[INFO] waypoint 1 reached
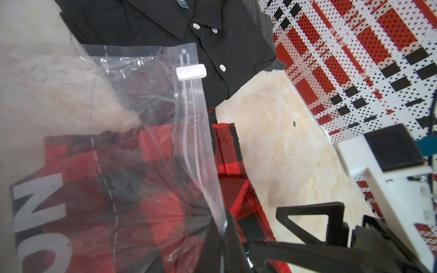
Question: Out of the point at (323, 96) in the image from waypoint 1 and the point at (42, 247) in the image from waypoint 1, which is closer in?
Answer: the point at (42, 247) in the image from waypoint 1

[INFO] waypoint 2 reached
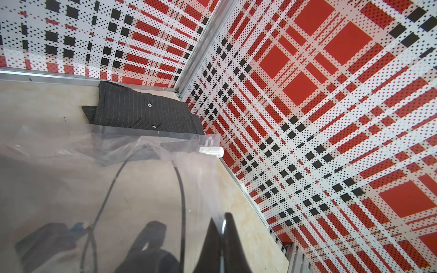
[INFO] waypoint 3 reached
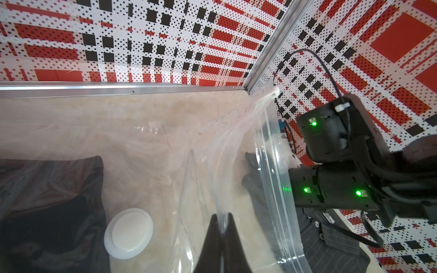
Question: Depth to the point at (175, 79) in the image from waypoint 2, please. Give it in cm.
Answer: 66.1 centimeters

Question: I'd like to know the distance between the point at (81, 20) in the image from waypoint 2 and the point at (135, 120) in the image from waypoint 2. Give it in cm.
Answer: 24.3 centimeters

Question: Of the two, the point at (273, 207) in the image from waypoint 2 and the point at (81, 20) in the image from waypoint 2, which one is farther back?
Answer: the point at (273, 207) in the image from waypoint 2

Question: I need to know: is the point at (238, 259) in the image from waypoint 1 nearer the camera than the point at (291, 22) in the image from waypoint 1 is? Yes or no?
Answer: yes

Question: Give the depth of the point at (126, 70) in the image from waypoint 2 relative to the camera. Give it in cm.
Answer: 50.9 centimeters

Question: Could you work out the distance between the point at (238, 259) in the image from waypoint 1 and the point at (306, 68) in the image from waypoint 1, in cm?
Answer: 45.8 centimeters

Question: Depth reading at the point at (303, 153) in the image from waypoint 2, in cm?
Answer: 47.9 centimeters

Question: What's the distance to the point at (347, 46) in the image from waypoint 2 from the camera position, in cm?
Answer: 38.7 centimeters

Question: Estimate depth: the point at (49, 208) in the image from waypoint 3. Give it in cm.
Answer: 17.8 centimeters

